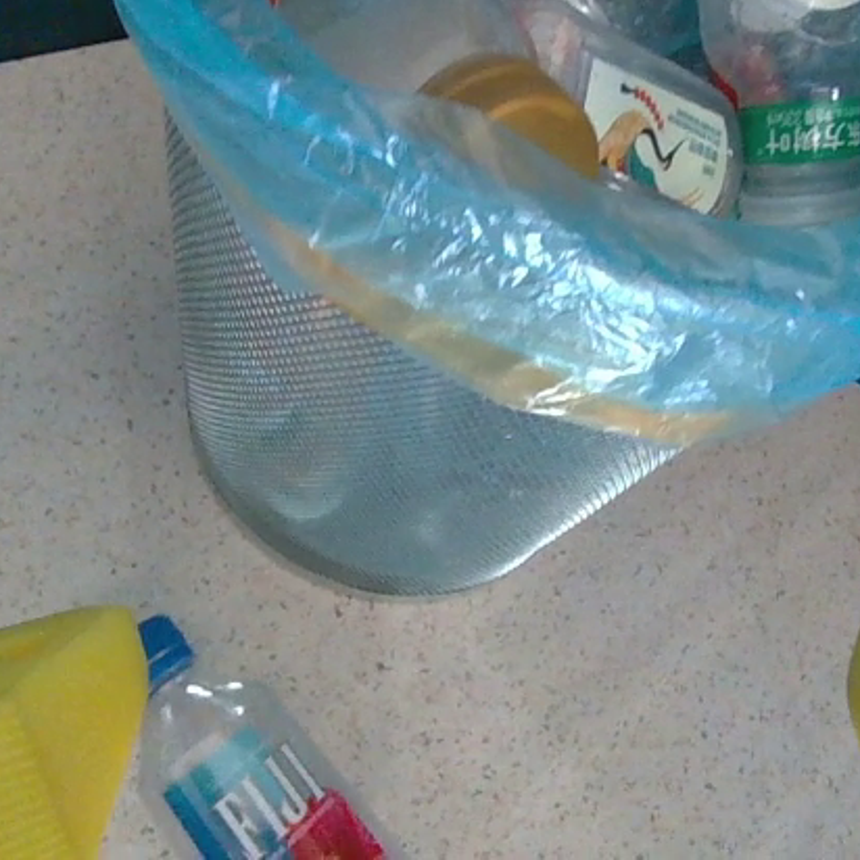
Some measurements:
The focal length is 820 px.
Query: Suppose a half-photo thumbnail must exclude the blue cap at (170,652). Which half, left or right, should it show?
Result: right
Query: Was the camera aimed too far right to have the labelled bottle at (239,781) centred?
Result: yes
